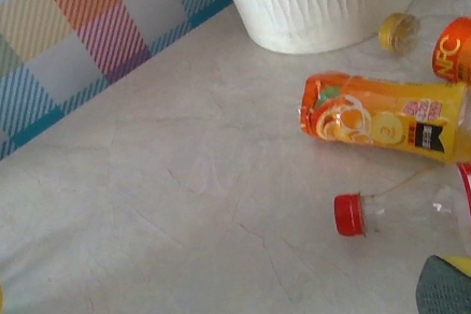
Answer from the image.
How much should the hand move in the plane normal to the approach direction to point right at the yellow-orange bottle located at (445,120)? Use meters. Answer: 0.174 m to the right, then 0.061 m down
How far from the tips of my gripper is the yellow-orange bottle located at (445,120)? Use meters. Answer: 0.276 m
